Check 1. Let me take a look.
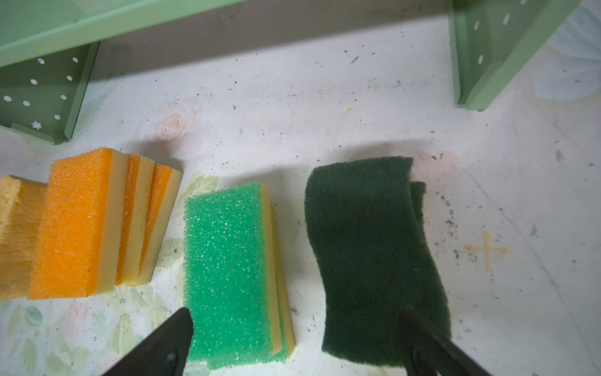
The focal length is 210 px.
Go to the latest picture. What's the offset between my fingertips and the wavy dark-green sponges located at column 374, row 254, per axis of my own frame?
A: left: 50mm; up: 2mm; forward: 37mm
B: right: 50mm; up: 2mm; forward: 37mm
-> B: right: 50mm; up: 2mm; forward: 37mm
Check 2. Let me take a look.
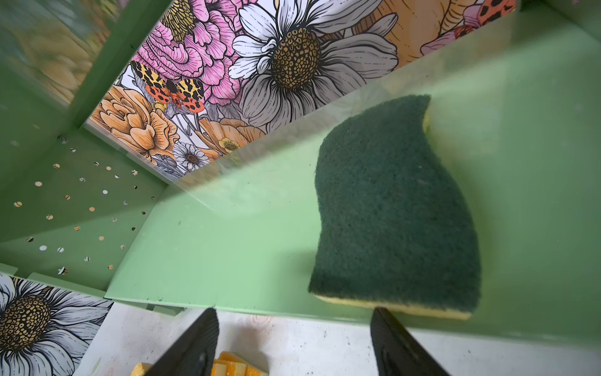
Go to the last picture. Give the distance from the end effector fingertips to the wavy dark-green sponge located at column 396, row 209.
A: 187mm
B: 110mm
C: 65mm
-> C: 65mm
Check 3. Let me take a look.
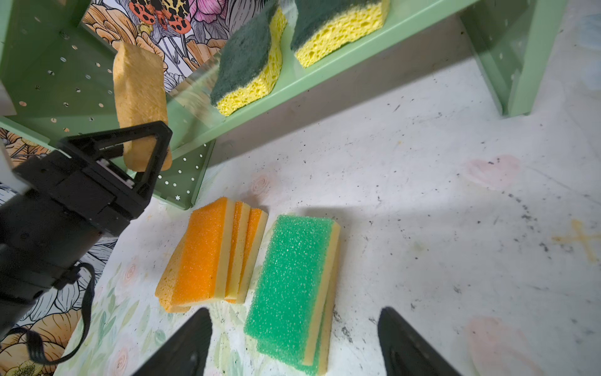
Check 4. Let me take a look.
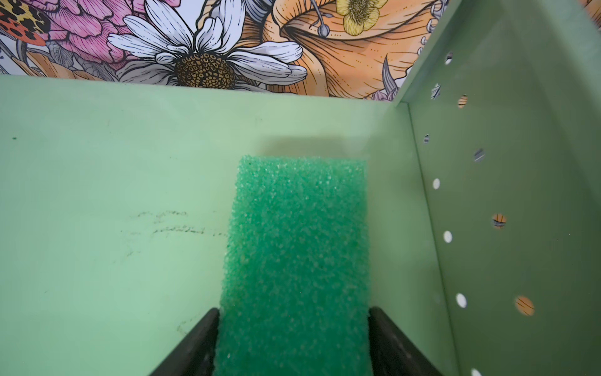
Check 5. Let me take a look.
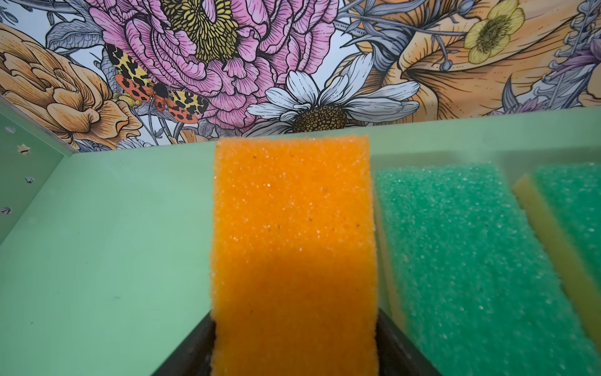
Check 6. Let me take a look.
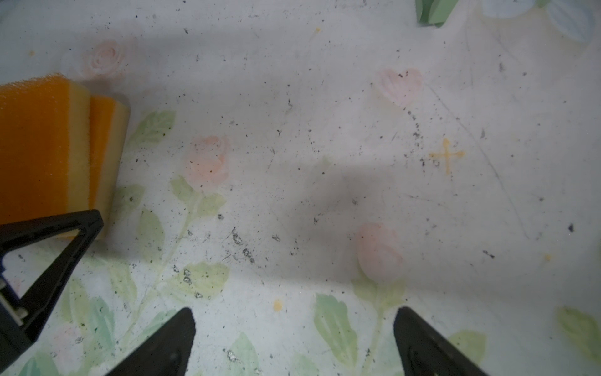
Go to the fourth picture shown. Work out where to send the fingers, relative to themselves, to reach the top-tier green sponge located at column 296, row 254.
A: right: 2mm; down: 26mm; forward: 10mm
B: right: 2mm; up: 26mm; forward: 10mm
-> B: right: 2mm; up: 26mm; forward: 10mm
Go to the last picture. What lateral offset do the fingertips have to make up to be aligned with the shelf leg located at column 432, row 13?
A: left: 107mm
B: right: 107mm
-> B: right: 107mm
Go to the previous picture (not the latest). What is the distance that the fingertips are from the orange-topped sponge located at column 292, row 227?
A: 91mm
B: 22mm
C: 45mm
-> C: 45mm
